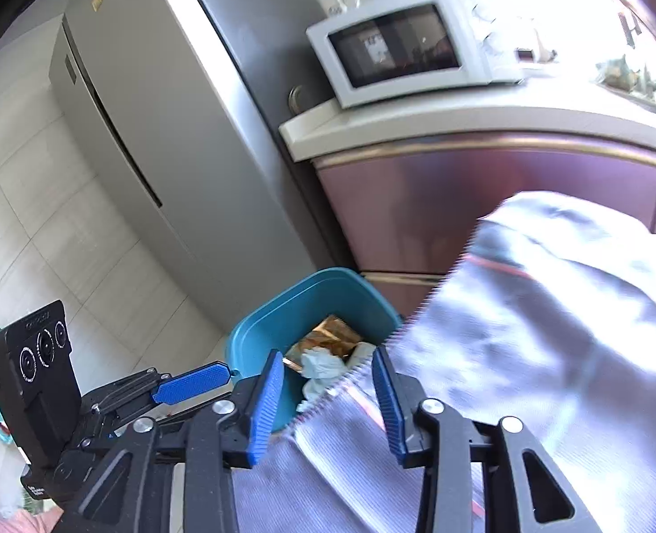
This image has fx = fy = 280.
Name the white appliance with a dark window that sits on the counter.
It is a microwave oven.
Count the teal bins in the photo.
One teal bin.
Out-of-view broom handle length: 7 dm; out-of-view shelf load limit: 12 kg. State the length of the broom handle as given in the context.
The broom handle's length is given as 7 dm.
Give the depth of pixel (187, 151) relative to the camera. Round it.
Around 54 centimetres
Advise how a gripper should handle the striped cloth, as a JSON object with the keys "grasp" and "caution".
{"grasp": "pinch a fold or an edge of the fabric between the jaws", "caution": "lift slowly so the cloth doesn't snag or drag other things along"}
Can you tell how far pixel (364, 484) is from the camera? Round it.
Around 12 centimetres
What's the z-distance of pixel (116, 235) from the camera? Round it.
Around 101 centimetres
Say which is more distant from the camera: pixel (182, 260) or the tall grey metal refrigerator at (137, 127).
Pixel (182, 260)
